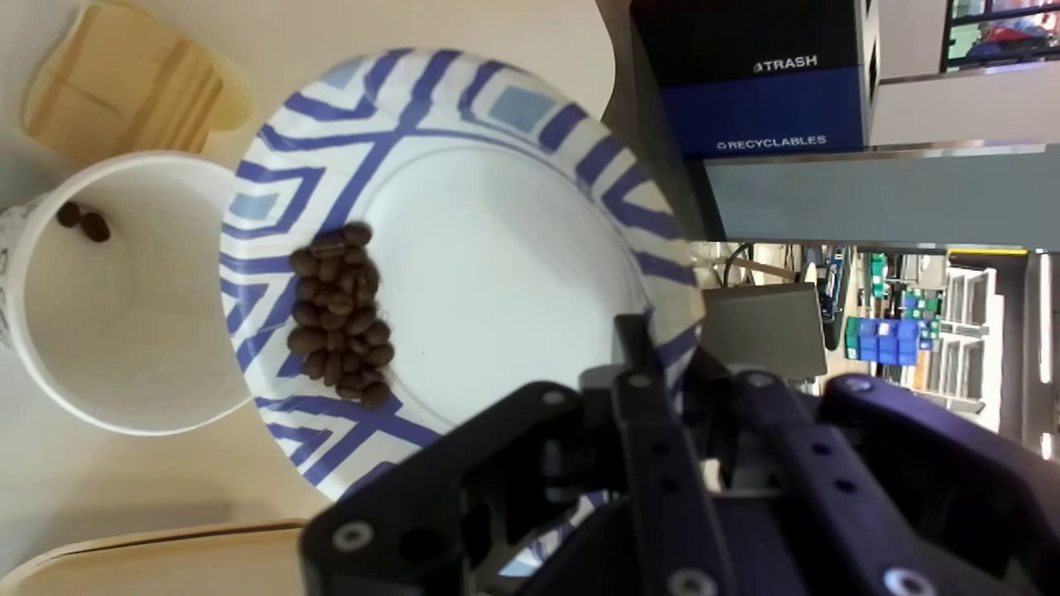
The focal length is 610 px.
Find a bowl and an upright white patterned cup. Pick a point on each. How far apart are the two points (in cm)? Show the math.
Bowl: pixel (505, 273), depth: about 19.8 cm
Upright white patterned cup: pixel (125, 331), depth: about 26.5 cm
Gap across the image: about 17.0 cm
Depth gap = 26.5 - 19.8 = 6.7 cm
Straight-line distance = sqrt(gap across the image^2 + depth gap^2) = sqrt(17.0^2 + 6.7^2) = 18.3 cm
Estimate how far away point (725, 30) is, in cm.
229.8
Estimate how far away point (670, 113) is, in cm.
268.5
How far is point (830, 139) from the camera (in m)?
2.528
